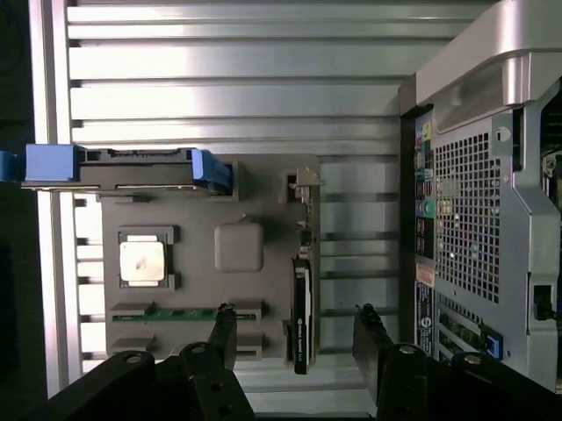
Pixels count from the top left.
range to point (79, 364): 14 inches
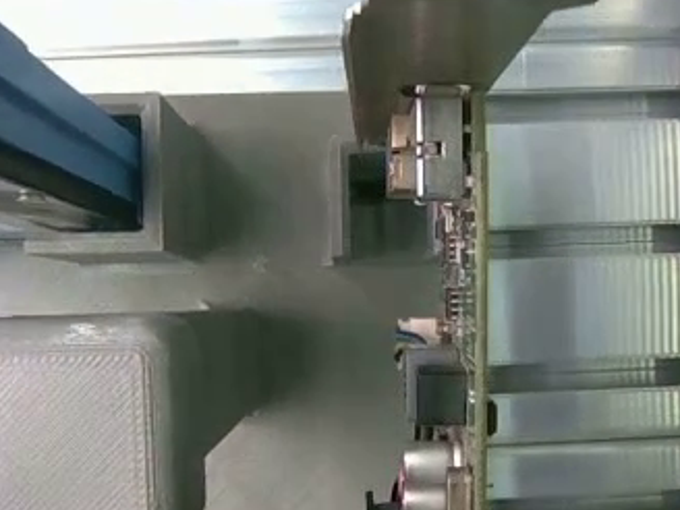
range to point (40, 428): 4 inches
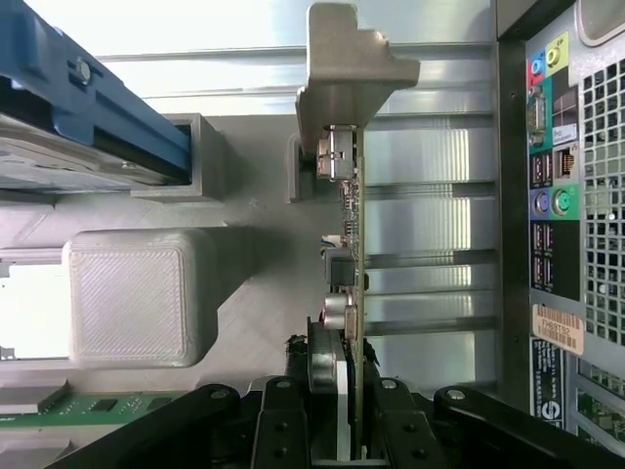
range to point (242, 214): 9 inches
